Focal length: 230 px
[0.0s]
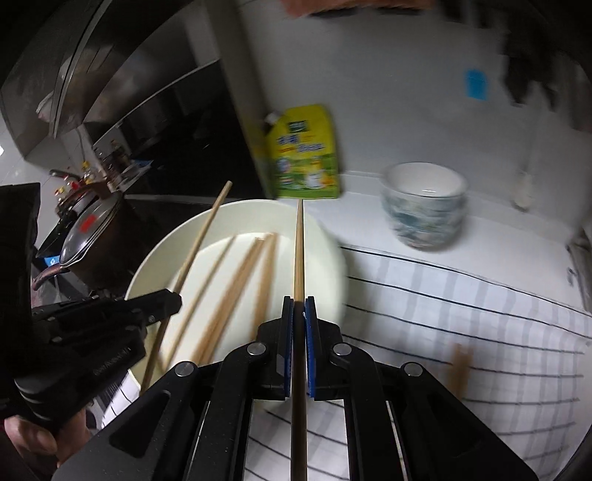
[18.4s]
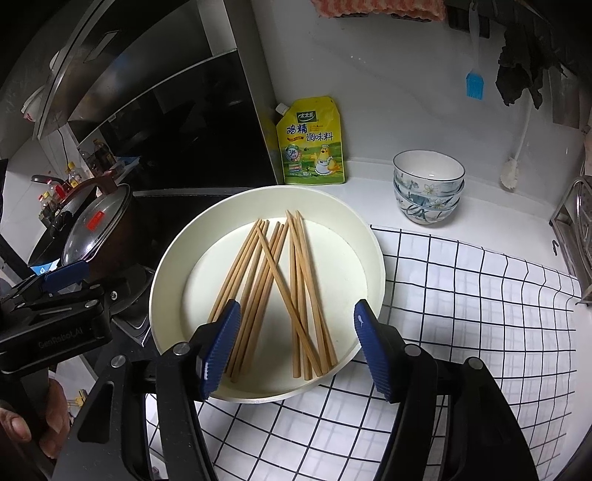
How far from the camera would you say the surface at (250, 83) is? Estimated at 11.3 inches.
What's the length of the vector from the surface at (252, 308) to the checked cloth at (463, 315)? ~11.2 inches
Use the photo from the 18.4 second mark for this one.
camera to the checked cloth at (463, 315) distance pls 9.5 inches from the camera.
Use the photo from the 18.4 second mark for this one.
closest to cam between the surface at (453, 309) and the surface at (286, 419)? Pretty sure it's the surface at (286, 419).
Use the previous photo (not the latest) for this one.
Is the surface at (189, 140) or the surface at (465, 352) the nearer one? The nearer one is the surface at (465, 352).
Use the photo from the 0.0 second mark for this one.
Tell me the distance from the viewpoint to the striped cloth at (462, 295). Looks like 9.1 inches.
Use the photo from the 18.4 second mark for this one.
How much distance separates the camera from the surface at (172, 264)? Close to 11.9 inches.
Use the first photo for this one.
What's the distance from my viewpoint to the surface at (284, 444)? Looks like 7.0 inches.
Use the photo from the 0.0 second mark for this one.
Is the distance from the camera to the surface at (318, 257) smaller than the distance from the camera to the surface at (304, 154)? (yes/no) Yes
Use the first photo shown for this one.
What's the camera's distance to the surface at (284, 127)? Close to 14.6 inches.
